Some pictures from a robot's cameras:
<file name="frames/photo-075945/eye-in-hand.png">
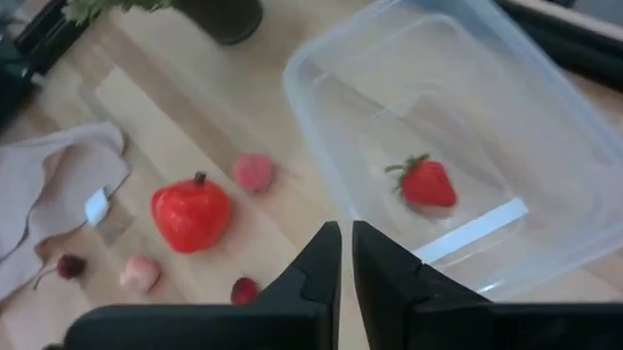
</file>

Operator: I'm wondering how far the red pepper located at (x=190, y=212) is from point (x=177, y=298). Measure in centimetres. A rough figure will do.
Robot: 9
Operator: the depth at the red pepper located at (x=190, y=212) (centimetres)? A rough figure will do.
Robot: 25
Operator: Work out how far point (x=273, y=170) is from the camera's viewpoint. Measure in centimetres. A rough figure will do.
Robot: 29
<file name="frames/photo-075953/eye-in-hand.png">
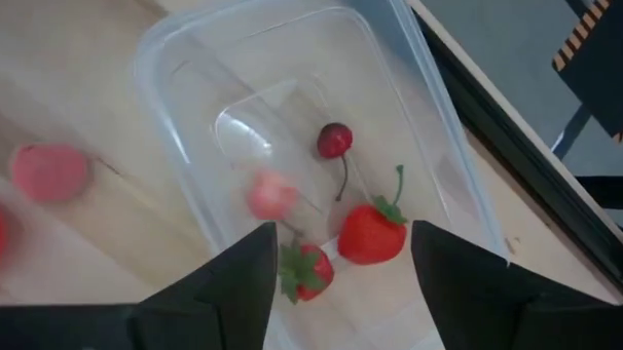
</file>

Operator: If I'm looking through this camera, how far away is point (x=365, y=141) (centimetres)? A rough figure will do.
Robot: 24
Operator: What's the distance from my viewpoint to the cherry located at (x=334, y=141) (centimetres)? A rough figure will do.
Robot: 22
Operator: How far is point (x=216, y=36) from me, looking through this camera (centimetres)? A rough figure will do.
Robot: 21
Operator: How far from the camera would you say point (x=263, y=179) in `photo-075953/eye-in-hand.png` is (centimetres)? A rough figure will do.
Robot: 21
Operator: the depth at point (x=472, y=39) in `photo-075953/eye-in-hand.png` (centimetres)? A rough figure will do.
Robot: 127
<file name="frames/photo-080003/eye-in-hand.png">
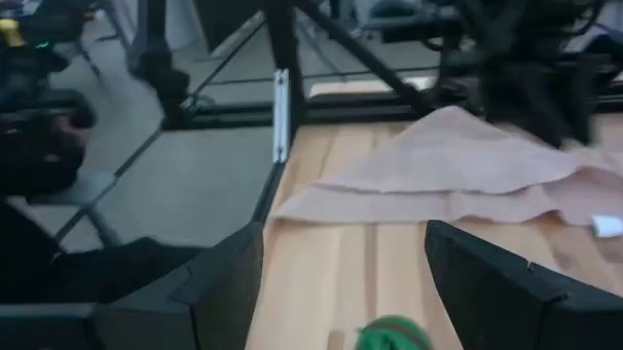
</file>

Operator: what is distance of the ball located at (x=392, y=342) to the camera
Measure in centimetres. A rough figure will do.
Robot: 24
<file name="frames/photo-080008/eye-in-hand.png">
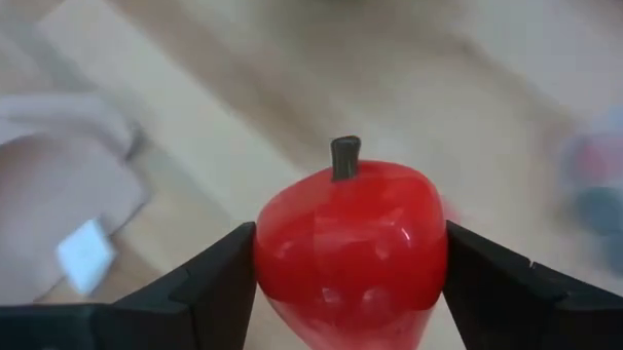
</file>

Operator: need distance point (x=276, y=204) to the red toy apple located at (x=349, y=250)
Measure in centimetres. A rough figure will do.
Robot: 3
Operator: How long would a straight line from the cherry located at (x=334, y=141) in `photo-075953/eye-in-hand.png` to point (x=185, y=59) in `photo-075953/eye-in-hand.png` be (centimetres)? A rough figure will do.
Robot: 11
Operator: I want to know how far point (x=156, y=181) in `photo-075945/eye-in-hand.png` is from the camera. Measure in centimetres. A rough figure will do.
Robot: 33
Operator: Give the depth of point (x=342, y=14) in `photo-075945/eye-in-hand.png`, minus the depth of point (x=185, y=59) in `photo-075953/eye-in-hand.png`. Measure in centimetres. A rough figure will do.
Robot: 11
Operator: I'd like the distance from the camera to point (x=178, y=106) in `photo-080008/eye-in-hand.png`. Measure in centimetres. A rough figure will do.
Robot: 20
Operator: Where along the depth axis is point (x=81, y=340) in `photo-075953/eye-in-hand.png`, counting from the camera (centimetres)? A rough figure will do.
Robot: 4
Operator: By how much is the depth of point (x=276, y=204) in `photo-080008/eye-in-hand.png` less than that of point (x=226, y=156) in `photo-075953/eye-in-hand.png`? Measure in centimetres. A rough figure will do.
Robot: 11
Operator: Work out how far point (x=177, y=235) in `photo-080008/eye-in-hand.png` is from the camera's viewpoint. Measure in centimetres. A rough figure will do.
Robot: 19
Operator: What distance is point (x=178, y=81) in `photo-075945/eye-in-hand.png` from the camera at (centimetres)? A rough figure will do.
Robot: 36
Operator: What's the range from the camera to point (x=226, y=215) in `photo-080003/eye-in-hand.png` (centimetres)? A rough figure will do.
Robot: 174
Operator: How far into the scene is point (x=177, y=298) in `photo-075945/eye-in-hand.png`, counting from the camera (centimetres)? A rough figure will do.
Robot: 28
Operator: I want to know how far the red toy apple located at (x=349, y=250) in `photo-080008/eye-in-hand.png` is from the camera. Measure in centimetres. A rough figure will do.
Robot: 8
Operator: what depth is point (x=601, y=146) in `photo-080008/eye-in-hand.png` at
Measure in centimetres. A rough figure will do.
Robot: 19
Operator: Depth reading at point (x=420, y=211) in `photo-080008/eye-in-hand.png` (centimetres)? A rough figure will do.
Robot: 8
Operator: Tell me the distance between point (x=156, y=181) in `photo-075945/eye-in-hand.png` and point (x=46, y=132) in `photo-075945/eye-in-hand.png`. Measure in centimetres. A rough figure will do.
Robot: 20
